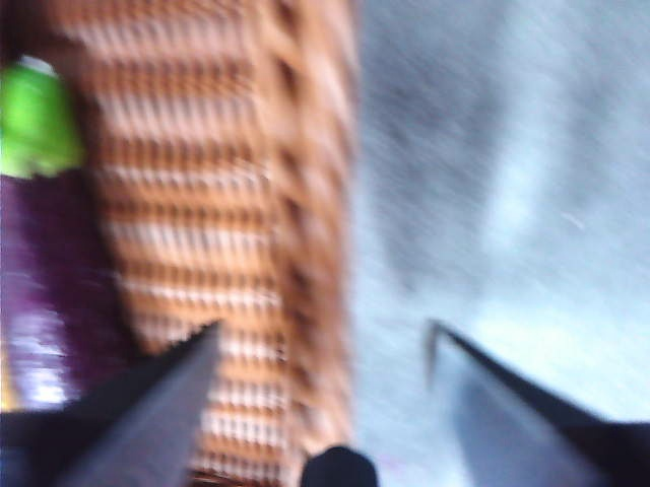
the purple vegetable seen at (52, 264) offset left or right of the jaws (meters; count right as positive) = -0.084
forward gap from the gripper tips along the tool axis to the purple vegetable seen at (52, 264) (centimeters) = 1.1
